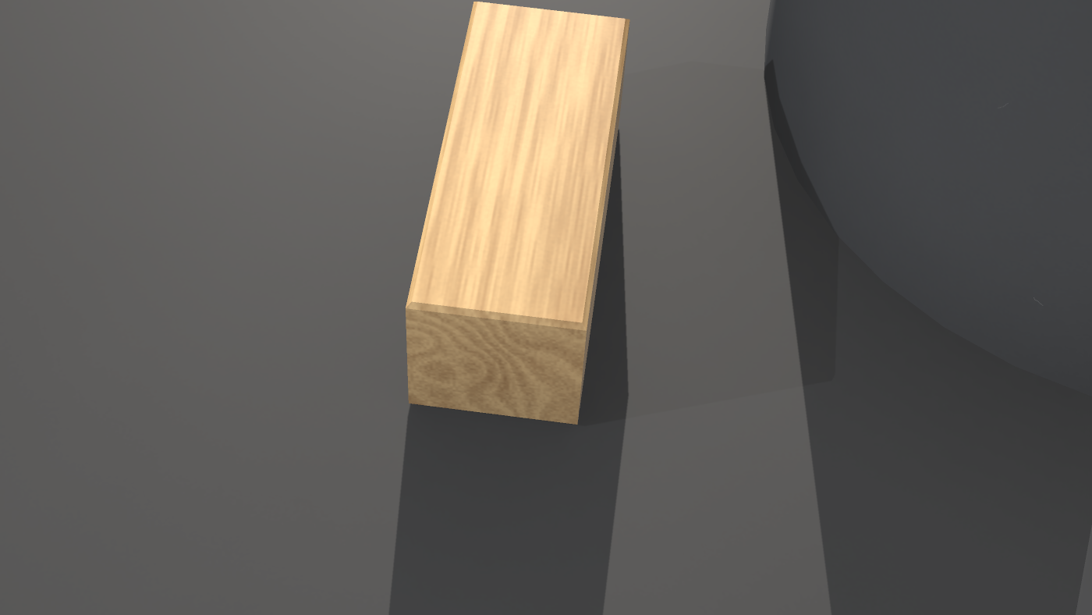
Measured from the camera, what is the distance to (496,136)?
0.31 metres

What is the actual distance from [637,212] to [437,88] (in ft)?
0.17

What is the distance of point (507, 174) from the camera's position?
0.30 meters

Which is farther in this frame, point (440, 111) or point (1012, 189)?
point (440, 111)

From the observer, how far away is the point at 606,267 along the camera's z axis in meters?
0.33

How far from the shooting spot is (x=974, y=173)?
29.4 centimetres

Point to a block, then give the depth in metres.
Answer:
(517,215), 0.299 metres

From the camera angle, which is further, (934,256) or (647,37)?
(647,37)

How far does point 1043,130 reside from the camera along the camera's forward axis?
278mm

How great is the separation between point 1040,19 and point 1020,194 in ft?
0.12

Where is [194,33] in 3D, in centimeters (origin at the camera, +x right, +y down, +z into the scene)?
(-7.2, -5.6, 36.4)

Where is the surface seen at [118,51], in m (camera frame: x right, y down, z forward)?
(-0.087, -0.052, 0.360)

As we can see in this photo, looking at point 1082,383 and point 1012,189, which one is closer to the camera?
point 1012,189

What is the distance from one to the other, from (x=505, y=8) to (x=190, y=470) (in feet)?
0.34

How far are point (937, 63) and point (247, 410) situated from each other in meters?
0.13

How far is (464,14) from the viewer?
0.37m

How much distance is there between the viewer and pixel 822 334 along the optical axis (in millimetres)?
322

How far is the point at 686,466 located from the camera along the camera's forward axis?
30.3cm
